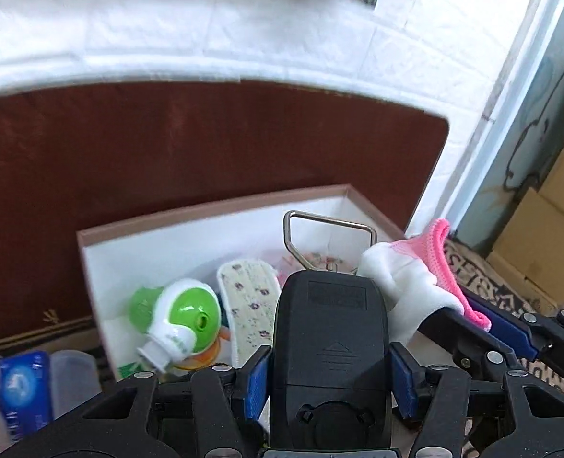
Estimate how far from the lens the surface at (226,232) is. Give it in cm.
I'd estimate 35.7 centimeters.
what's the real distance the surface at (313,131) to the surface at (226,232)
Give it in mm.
My estimate is 134 millimeters.
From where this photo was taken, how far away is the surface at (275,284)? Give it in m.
It's roughly 0.341 meters from the lens.
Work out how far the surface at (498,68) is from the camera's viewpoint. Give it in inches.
22.7 inches.
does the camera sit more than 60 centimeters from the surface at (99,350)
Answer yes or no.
No.
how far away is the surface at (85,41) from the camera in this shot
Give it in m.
Close to 0.214 meters.
